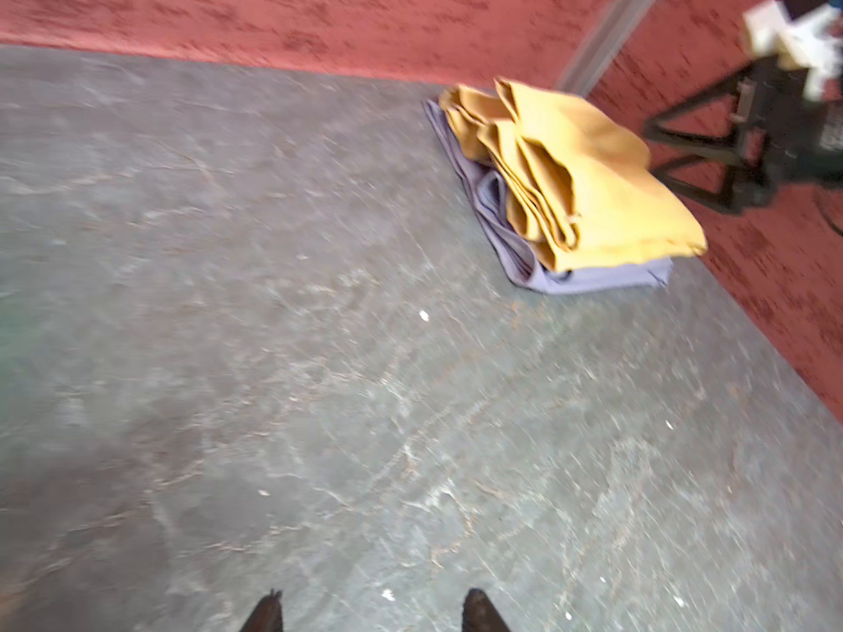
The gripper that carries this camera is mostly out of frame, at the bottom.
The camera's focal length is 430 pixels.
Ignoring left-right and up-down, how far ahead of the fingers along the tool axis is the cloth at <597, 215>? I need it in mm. Approximately 328 mm
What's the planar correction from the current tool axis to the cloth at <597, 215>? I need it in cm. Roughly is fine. 20 cm right, 3 cm up
